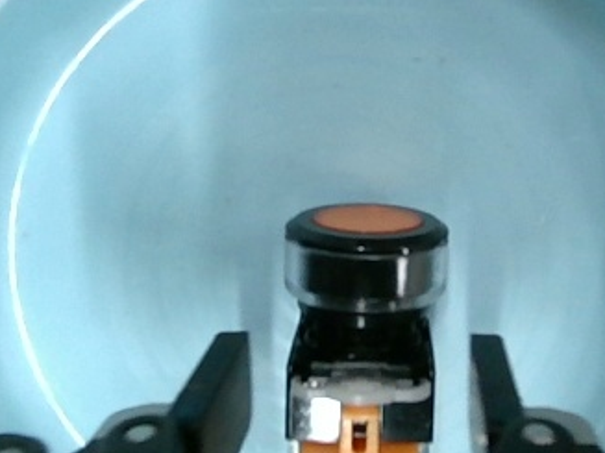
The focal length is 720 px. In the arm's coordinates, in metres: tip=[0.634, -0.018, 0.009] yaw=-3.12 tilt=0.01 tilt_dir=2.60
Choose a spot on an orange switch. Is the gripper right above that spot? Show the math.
Orange switch: pixel (363, 311)
Where the gripper would land: (356, 395)
Offset right in the image ≈ 0.004 m
Offset up in the image ≈ 0.028 m
Image right, in the arm's axes = (cos(yaw), sin(yaw)) = (cos(-3.12), sin(-3.12)) = (-1.000, -0.022)
Image up, in the arm's axes = (-sin(yaw), cos(yaw)) = (0.022, -1.000)
Move = offset right × image right + offset up × image up = 0.004 × (-1.000, -0.022) + 0.028 × (0.022, -1.000) = (-0.003, -0.028) m
Target = tip + move = (0.634, -0.018) + (-0.003, -0.028) = (0.631, -0.046) m
Length of the move = √((-0.003)² + (-0.028)²) = 0.028 m
Lined up (within 0.02 m)? 0.028 ≥ 0.02, so no
